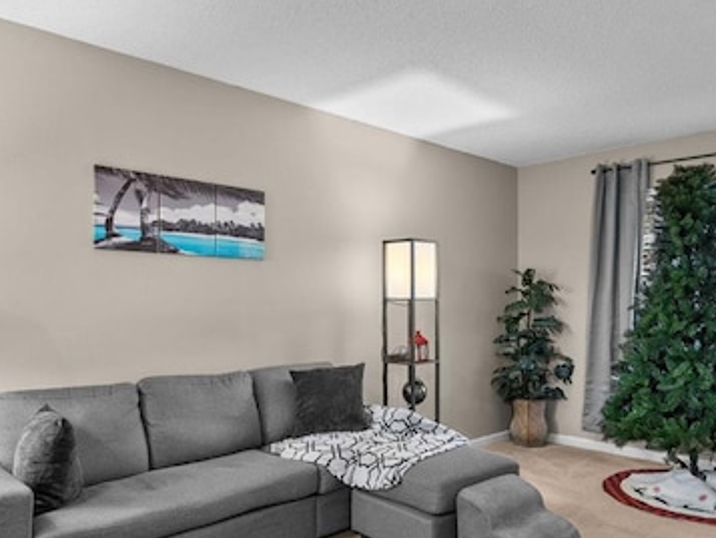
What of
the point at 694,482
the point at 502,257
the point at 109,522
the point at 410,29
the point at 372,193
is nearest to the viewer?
the point at 109,522

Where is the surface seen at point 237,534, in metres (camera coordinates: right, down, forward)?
(-0.55, 1.22, 2.75)

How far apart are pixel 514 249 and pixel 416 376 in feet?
6.04

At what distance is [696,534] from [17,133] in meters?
4.13

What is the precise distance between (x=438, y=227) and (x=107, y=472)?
10.6 ft

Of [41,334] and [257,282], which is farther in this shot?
[257,282]

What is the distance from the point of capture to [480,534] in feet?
8.38

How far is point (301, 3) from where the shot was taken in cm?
286

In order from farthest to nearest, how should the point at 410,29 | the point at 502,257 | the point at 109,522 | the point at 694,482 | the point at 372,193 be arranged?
1. the point at 502,257
2. the point at 372,193
3. the point at 694,482
4. the point at 410,29
5. the point at 109,522

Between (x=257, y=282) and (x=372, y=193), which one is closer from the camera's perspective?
(x=257, y=282)

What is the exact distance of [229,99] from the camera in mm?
3912

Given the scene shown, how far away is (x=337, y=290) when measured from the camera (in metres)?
4.43

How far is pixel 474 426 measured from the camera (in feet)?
17.5

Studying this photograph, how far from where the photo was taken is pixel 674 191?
12.8 feet

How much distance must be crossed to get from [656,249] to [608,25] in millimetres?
1780

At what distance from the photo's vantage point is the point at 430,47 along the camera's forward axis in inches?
129

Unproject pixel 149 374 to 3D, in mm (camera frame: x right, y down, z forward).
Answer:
(-1162, 602, 3489)

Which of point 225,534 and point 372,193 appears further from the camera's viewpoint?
point 372,193

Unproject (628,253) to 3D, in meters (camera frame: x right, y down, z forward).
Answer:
(2.29, -0.12, 4.95)

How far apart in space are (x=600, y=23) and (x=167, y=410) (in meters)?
2.91

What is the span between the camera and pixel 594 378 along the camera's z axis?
16.6 feet

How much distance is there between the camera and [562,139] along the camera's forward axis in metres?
4.93

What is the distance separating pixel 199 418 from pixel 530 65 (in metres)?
2.68
